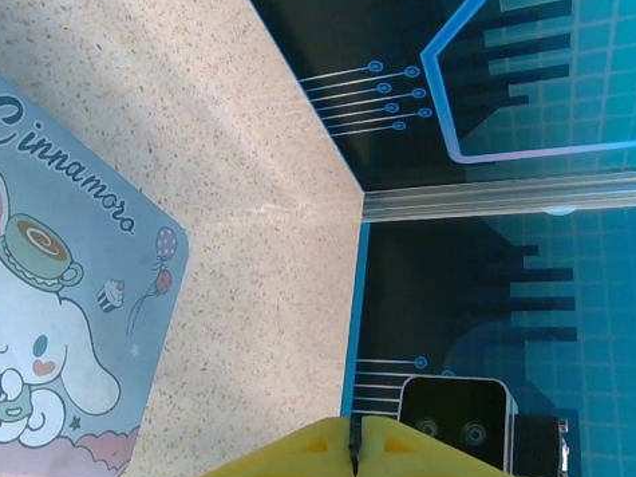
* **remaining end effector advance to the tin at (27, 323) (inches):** 3.5
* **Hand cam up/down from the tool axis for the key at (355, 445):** up
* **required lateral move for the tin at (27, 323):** left
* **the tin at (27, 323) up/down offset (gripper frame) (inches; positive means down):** 1.4
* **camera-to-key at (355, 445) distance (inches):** 3.1
